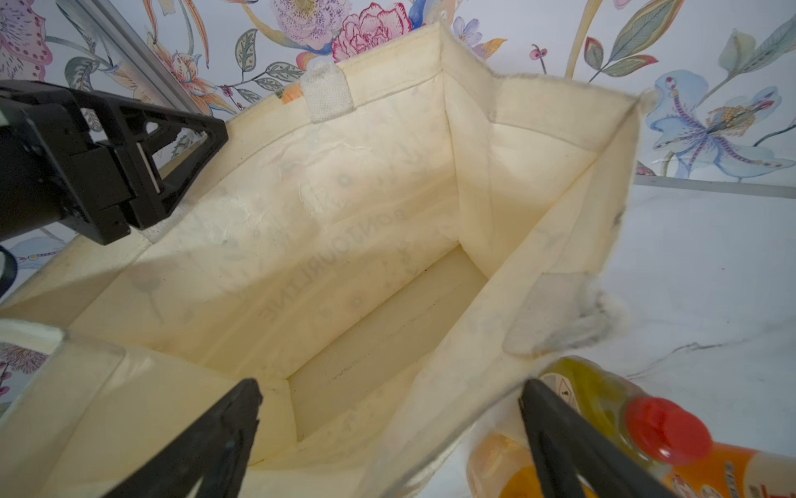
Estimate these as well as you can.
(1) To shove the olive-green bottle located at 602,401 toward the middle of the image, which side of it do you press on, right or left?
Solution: right
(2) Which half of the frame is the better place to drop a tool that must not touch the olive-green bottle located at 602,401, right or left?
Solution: left
